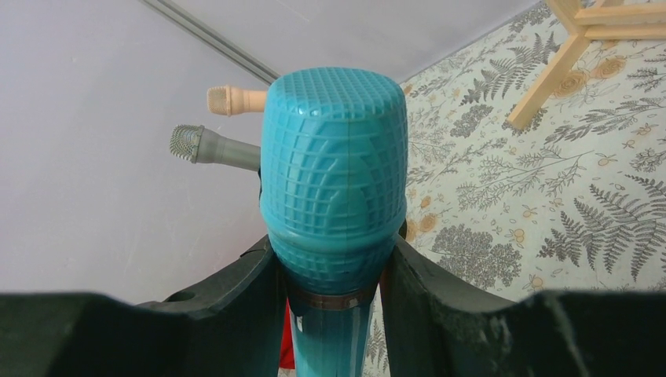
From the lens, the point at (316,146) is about 7.3 centimeters away.
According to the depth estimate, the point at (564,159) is 37.7 centimeters from the camera.
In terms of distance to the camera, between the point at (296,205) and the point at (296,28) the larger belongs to the point at (296,28).
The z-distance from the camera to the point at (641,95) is 34.0 centimeters.
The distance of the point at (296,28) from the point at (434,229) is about 53.5 centimeters.
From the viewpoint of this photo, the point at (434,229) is 48.6 centimeters away.
